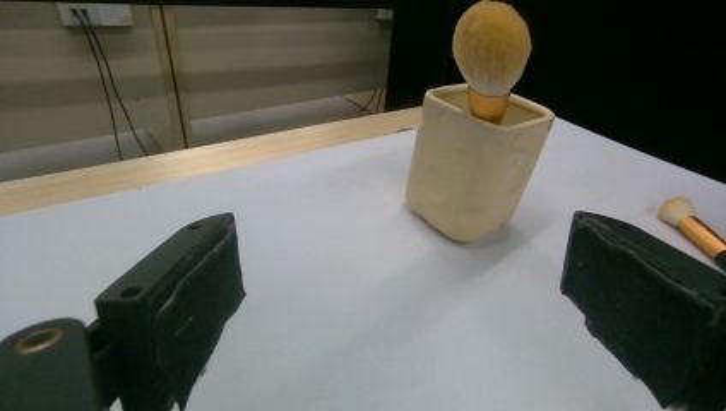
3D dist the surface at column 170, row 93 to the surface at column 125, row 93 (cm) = 14
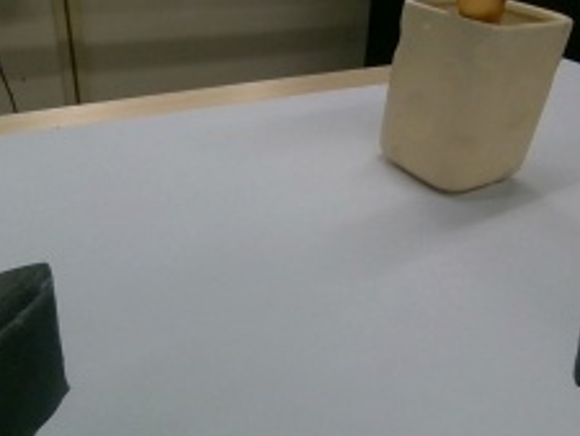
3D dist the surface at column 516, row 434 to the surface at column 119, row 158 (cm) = 29
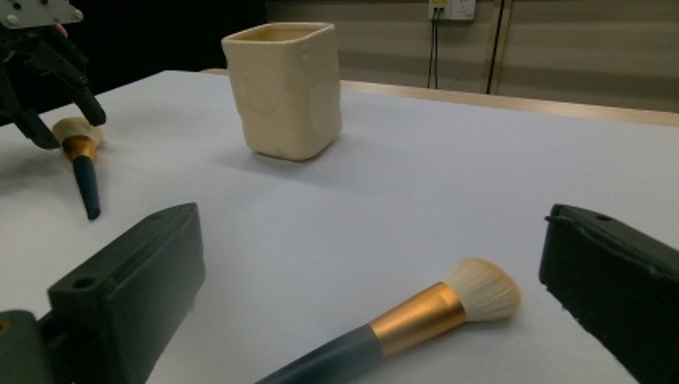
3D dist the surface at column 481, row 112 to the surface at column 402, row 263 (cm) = 25
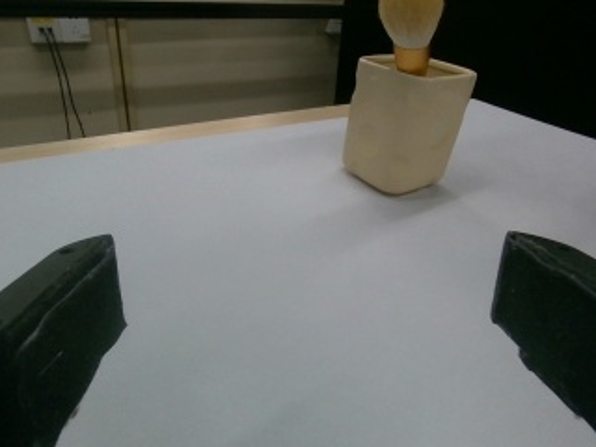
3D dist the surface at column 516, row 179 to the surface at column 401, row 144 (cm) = 18
